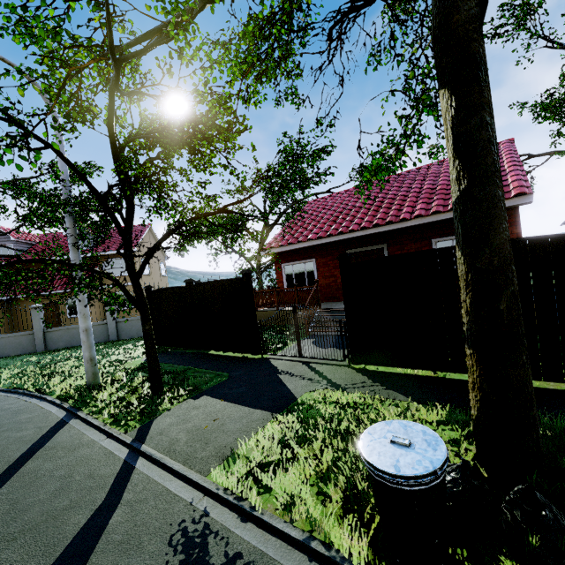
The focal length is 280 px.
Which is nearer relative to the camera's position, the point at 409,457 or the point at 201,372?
the point at 409,457

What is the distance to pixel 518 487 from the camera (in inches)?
90.2

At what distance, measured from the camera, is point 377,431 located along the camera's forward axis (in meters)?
2.52

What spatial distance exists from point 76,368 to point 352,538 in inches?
440

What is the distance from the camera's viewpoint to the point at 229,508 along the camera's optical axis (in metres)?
3.14

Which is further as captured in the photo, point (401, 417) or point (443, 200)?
point (443, 200)

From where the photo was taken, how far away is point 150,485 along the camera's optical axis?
3.66m

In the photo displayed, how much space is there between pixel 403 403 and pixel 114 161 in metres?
7.02

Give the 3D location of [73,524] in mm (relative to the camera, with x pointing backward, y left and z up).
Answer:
(-3146, 2325, -2699)

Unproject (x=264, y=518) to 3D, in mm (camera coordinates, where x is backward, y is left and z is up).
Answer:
(-2871, 184, -2400)

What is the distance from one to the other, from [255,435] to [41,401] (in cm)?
689

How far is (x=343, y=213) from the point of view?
13.4 meters

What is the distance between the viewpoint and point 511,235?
29.5ft

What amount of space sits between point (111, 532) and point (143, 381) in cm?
516

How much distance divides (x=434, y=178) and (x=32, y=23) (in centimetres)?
1413

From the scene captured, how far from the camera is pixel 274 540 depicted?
2678mm

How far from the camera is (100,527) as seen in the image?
3064 mm

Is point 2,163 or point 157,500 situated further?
point 2,163

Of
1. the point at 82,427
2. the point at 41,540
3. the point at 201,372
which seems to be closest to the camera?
the point at 41,540

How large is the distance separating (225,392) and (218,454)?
212 cm

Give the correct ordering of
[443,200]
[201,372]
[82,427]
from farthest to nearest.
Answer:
1. [443,200]
2. [201,372]
3. [82,427]

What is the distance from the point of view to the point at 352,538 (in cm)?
254

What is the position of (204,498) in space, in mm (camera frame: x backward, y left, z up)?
(-3328, 920, -2543)
